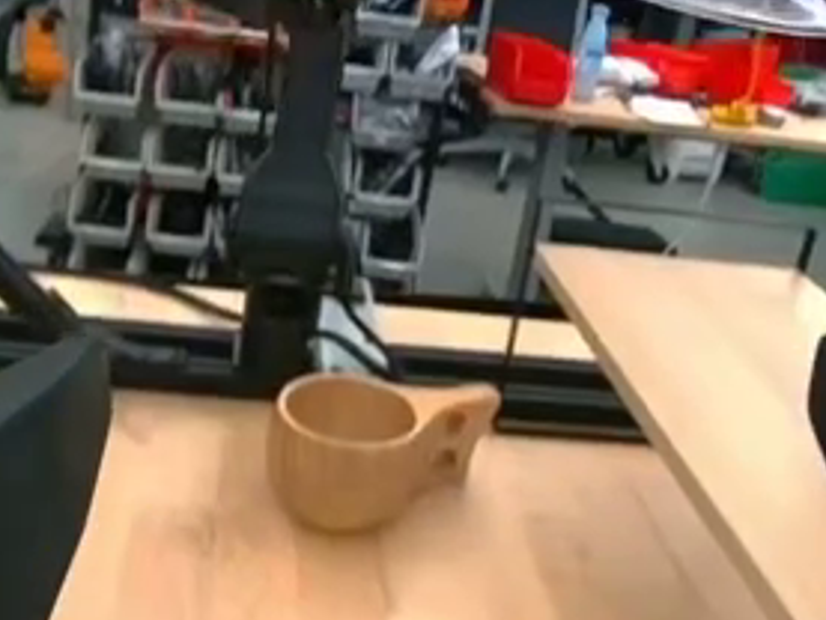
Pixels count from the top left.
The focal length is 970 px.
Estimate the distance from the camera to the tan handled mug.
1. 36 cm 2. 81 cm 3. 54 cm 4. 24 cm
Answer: 3
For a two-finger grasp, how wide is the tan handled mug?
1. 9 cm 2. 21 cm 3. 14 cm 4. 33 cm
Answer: 1
